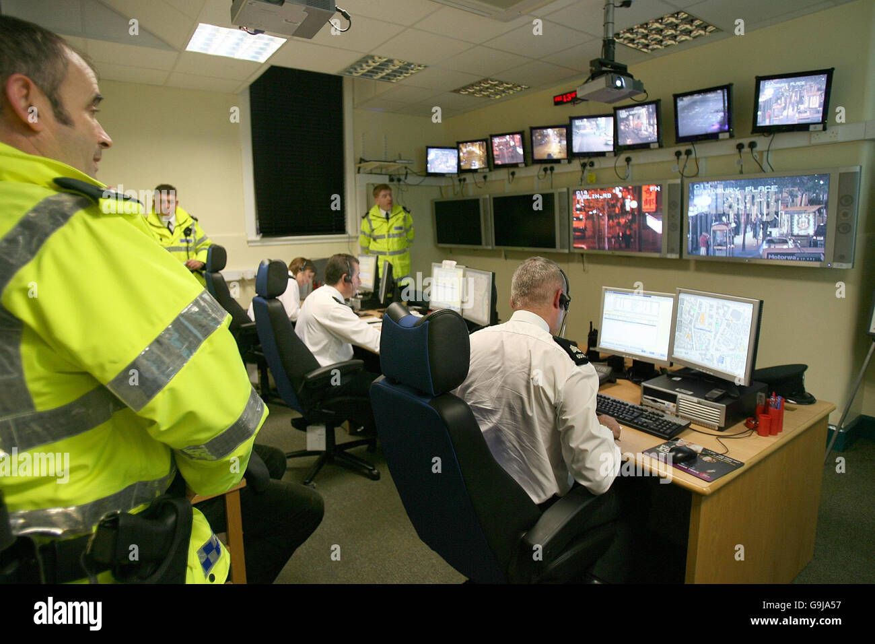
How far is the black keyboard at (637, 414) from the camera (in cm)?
193.7
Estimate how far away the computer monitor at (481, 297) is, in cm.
338.7
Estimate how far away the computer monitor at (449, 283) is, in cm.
373.2
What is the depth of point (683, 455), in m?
1.629
